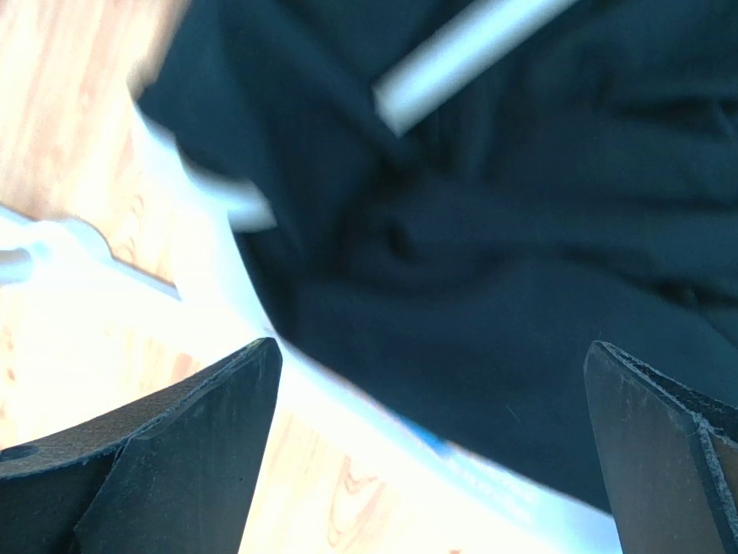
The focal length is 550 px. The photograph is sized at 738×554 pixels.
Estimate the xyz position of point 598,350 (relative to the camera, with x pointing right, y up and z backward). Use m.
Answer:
(0.059, -0.019, -0.134)

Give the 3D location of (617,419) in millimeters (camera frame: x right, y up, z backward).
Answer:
(56, -32, -116)

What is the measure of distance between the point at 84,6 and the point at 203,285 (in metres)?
0.203

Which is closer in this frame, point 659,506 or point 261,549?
point 659,506

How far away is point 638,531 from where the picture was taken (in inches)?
4.08

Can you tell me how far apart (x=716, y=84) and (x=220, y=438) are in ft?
0.705

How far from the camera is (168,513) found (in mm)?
91

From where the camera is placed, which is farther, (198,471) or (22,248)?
(22,248)

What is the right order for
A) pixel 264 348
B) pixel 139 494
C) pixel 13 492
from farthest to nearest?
pixel 264 348, pixel 139 494, pixel 13 492

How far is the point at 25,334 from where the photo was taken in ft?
1.428

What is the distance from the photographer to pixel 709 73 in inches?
7.89

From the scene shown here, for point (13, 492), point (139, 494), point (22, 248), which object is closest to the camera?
point (13, 492)

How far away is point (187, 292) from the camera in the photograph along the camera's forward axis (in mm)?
391

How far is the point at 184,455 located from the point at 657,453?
0.084 meters

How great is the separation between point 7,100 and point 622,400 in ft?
1.506

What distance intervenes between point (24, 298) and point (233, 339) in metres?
0.179

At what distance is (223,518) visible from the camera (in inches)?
4.45

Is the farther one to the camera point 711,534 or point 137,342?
point 137,342

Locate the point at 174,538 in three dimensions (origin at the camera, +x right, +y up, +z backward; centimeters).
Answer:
(-3.2, -4.3, -9.3)

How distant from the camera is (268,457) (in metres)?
0.387

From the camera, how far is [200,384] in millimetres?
112

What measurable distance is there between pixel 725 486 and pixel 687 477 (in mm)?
12

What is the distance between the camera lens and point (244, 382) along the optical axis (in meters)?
0.124
